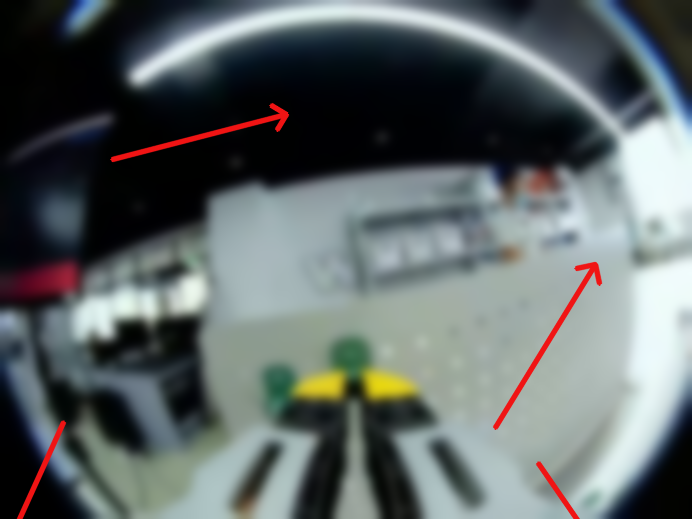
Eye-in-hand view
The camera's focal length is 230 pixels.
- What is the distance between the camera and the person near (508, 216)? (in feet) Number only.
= 4
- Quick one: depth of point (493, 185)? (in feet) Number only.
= 8
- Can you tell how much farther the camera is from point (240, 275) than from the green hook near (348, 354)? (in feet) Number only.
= 7
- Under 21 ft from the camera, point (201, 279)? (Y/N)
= Y
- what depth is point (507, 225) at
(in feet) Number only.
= 4
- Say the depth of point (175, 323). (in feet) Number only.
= 8
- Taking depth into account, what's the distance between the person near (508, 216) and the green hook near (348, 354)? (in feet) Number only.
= 5
